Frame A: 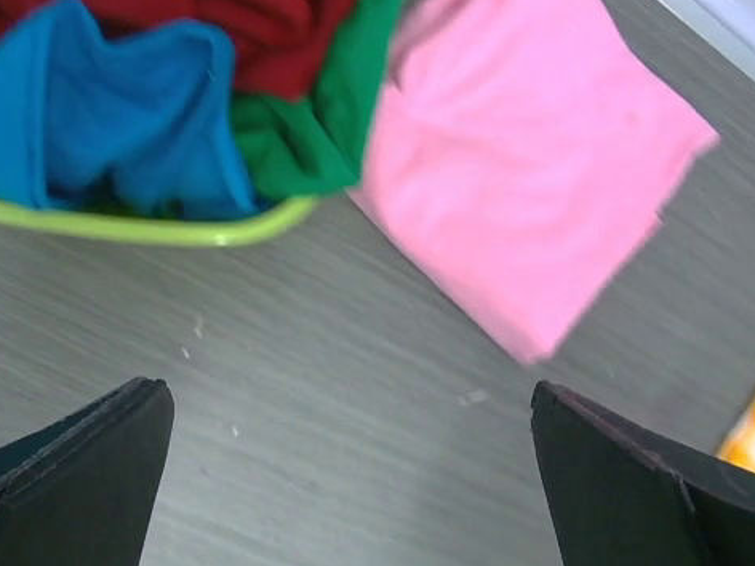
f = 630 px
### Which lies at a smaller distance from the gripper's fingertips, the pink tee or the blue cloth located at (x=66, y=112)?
The blue cloth

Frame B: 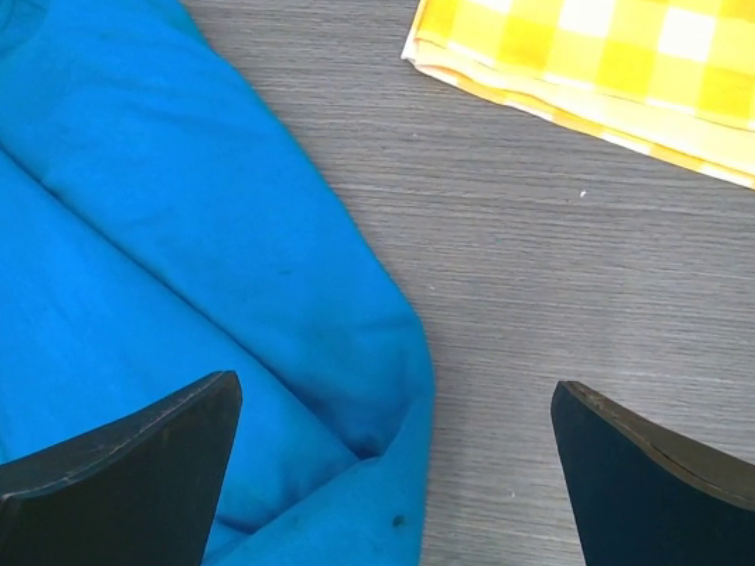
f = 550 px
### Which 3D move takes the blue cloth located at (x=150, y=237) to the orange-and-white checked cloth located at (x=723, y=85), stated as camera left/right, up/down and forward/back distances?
Right 11.5 inches, up 3.0 inches, back 0.3 inches

